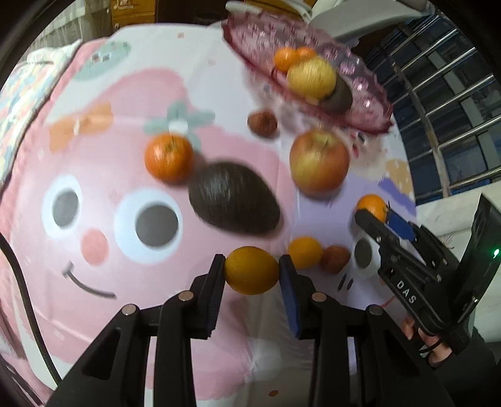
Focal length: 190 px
Someone meant to say 'the left one' of the avocado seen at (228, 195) and the brown wrinkled fruit seen at (334, 259), as the camera sees them, but said 'the right one' by mistake. Which did they intend, the brown wrinkled fruit seen at (334, 259) or the avocado?
=> the avocado
Treated as a south-up map, would the avocado lie to the south of the brown wrinkled fruit seen at (334, 259)?
=> yes
If the brown wrinkled fruit seen at (334, 259) were packed so it is in the same image column as the avocado, would that mean pushing it right?
=> no
